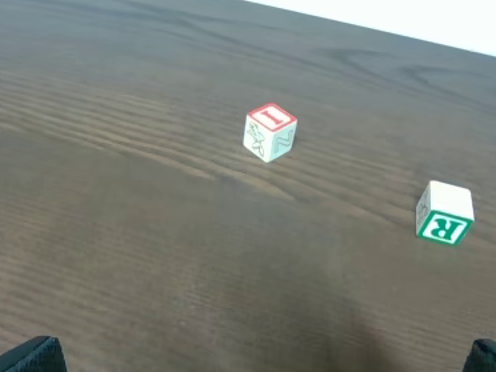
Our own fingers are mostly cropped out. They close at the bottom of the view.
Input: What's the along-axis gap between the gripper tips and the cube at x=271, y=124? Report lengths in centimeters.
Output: 25.6
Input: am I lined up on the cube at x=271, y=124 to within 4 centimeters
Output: yes
